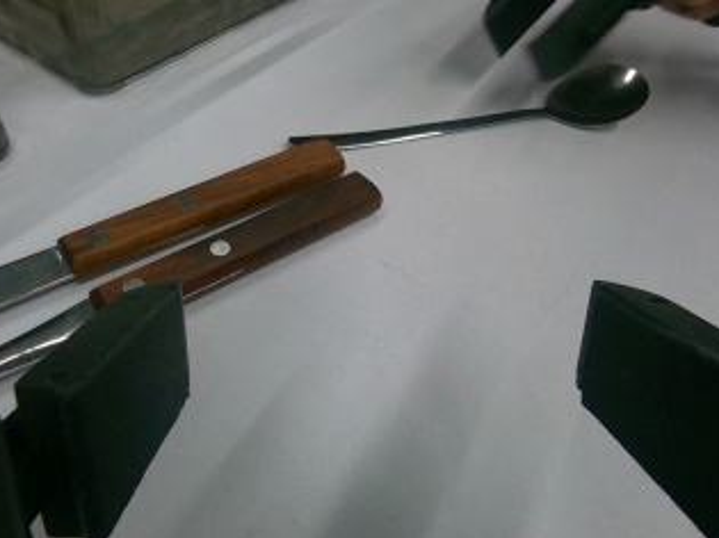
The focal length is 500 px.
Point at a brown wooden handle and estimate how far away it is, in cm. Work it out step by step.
Position in the image: (245, 190)
Edge pixels: (67, 260), (339, 153)
Size in pixels = sqrt((339 - 67)^2 + (260 - 153)^2) = 292 px
Real size: about 9.7 cm
Depth = focal length * real size / size in pixels = 500 * 9.7 / 292 = 16.6 cm
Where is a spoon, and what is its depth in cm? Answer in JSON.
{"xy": [599, 96], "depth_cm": 23.3}
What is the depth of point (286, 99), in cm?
21.5
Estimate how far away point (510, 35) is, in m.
0.228
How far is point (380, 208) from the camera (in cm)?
18.4
